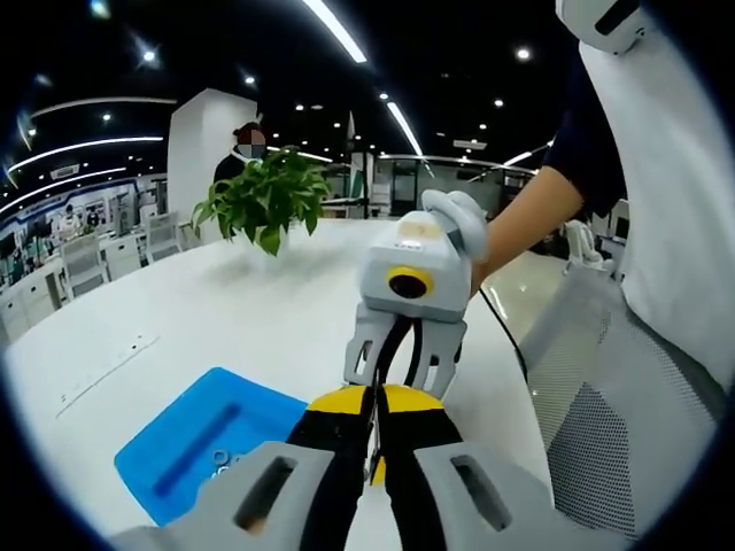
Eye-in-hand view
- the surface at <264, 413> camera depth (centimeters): 19.0
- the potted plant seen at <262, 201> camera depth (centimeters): 47.6
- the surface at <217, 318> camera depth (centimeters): 37.8
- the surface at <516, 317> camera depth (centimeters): 208.7
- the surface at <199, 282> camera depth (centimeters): 53.4
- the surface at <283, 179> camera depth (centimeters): 52.7
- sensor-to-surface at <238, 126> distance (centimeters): 257.3
